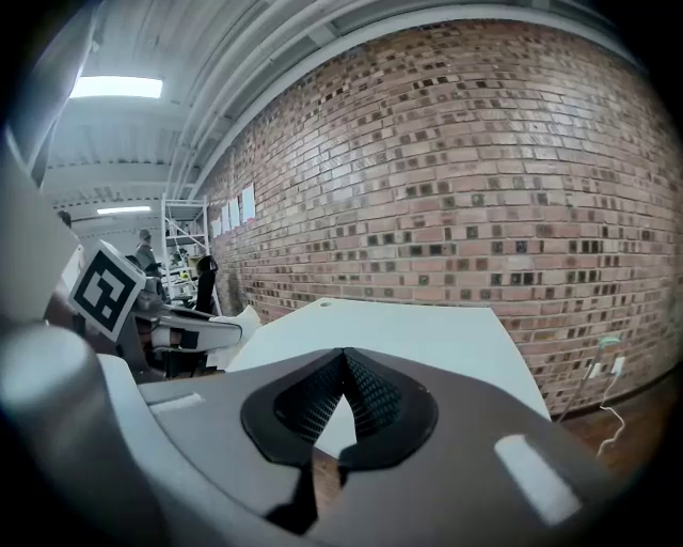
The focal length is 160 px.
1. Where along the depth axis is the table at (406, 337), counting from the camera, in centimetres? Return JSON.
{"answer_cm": 42.7}
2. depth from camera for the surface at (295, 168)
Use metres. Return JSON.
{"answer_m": 0.889}
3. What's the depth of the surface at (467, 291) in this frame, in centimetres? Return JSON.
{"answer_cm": 53.4}
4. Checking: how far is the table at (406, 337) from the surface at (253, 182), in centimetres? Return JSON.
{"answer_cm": 150.1}
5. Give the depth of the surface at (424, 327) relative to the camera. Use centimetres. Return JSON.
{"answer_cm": 46.1}
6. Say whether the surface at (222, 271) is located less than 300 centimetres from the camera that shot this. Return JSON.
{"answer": true}
